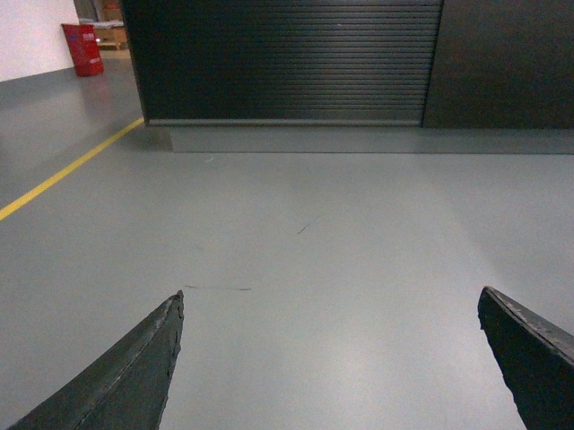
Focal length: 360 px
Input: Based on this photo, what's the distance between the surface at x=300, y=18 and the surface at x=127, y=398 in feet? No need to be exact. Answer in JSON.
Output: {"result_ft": 5}
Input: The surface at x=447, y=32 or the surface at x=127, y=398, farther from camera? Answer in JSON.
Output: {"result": "surface at x=447, y=32"}
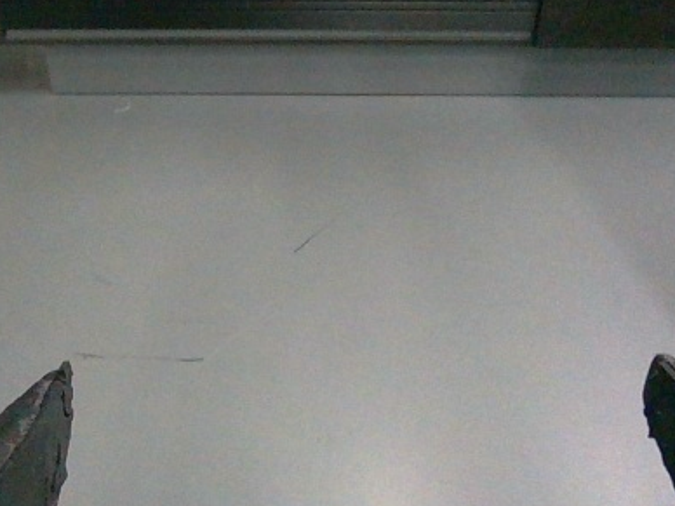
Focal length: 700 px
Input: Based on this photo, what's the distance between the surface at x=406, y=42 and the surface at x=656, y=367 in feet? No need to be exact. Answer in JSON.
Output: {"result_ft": 5}
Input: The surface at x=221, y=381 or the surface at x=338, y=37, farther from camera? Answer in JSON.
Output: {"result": "surface at x=338, y=37"}
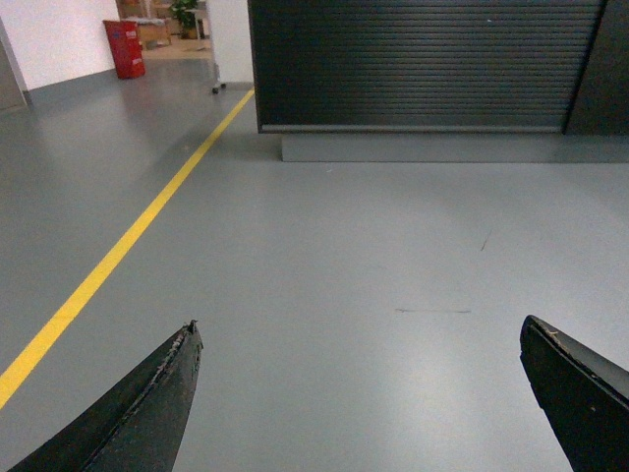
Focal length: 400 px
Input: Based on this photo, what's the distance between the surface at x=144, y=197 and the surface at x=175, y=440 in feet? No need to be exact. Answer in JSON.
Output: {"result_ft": 5}
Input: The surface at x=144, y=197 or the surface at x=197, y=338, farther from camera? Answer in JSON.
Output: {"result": "surface at x=144, y=197"}
